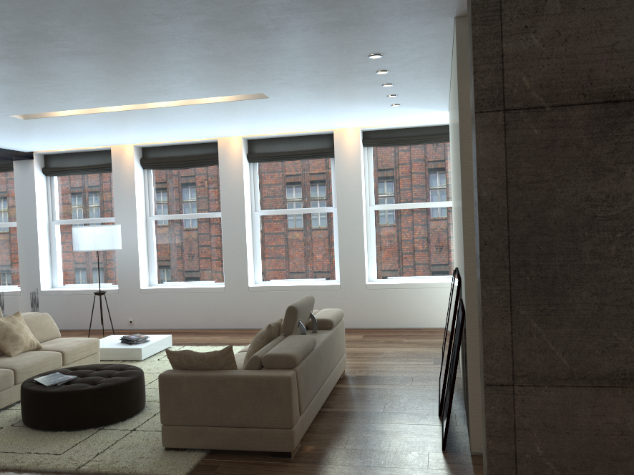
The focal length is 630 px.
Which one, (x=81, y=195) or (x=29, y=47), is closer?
(x=29, y=47)

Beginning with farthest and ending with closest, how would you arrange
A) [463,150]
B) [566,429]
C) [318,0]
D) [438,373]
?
[438,373]
[463,150]
[318,0]
[566,429]

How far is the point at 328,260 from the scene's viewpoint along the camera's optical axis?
9984mm

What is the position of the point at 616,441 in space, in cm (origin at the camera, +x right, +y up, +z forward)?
(107, -73, 229)

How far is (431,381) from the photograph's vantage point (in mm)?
6381

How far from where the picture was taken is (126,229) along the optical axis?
33.7ft

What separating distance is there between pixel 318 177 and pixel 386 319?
8.06 ft

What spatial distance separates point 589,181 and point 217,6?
8.35 feet

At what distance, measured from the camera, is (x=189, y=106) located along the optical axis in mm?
7055

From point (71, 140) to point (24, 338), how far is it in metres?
3.66

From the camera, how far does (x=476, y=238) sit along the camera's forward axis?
2499 mm

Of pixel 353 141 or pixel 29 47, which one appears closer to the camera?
pixel 29 47

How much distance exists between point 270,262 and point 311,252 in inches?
27.1

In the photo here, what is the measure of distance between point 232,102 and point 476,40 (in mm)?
4929

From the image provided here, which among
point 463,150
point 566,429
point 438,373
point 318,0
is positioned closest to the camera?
point 566,429

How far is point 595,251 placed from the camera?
2.28 metres

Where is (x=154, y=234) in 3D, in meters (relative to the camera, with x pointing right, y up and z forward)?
(-2.71, 0.04, 10.53)

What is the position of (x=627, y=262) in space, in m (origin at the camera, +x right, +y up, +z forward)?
(1.09, -0.09, 2.27)

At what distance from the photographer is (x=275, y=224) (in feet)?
33.2

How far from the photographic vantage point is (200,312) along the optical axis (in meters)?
10.1

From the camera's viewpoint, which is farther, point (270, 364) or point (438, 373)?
point (438, 373)

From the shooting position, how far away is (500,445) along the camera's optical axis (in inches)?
93.3

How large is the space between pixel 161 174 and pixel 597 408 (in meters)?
9.11
